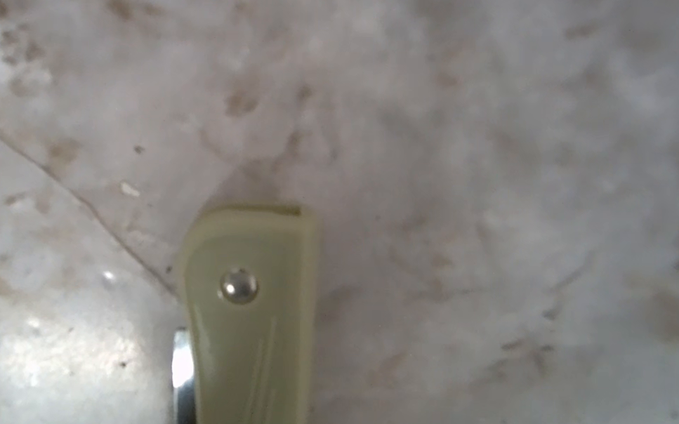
> Assess if point (667,339) is at a larger distance from the camera than point (15,228).
Yes.
> Find the depth of point (296,172).
The depth is 7.6cm.
> Estimate depth: point (446,182).
It's roughly 8.0cm from the lens.
> What distance is there between point (220,300) and point (153,74)?
My estimate is 3.4cm.
